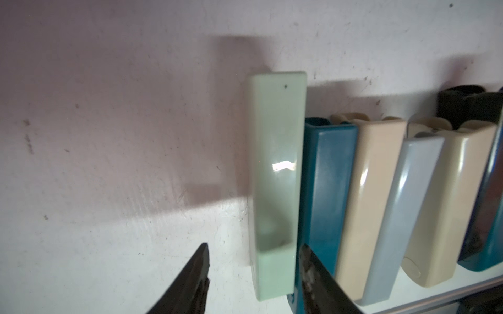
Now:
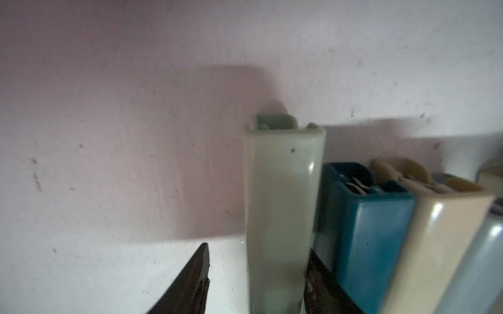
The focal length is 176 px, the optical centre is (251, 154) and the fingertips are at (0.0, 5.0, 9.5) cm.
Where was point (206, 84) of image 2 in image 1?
[196, 49]
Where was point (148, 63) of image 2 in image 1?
[144, 29]
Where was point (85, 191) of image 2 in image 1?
[80, 153]
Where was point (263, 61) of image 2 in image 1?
[243, 31]
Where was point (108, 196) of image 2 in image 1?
[104, 156]
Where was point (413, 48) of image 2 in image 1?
[355, 24]
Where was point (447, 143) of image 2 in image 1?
[384, 100]
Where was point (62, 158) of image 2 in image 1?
[57, 119]
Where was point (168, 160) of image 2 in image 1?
[162, 119]
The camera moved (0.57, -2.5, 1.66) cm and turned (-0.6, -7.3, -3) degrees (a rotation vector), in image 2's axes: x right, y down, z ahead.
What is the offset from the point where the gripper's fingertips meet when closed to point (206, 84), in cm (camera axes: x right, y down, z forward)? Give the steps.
In image 1: (196, 49)
Lens distortion: small, but non-square pixels can throw off triangulation
Depth by eye ≈ 8.0 cm
Right of the camera ≈ -2.0 cm
Down from the camera ≈ -3.0 cm
Offset = (right, down, depth) − fingertips = (-2.0, -3.0, 8.0) − (0.0, 5.0, 9.5) = (-2.0, -8.0, -1.5) cm
Between the fingers? no
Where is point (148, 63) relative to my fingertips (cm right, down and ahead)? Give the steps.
In image 1: (144, 29)
Lens distortion: small, but non-square pixels can throw off triangulation
Depth by eye ≈ 7.6 cm
Right of the camera ≈ -4.5 cm
Down from the camera ≈ -3.7 cm
Offset = (right, down, depth) − fingertips = (-4.5, -3.7, 7.6) − (0.0, 5.0, 9.5) = (-4.5, -8.7, -1.9) cm
Between the fingers? no
